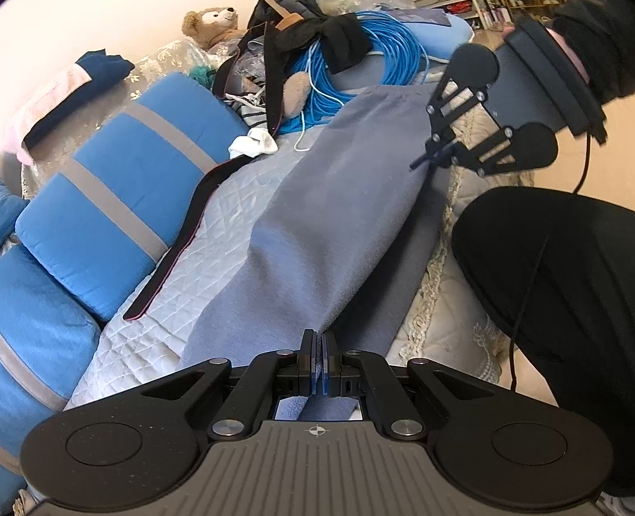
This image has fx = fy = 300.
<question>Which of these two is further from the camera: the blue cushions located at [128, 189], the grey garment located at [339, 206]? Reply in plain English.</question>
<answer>The blue cushions, I'd say.</answer>
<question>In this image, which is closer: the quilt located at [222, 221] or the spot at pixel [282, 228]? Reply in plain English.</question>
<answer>The spot at pixel [282, 228] is nearer.</answer>
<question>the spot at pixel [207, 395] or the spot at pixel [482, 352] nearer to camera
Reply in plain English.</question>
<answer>Closer: the spot at pixel [207, 395]</answer>
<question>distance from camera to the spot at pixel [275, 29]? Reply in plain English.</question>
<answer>That's 0.709 m.</answer>
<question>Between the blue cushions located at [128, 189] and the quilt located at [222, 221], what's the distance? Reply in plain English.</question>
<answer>Best guess: 0.236 m.</answer>
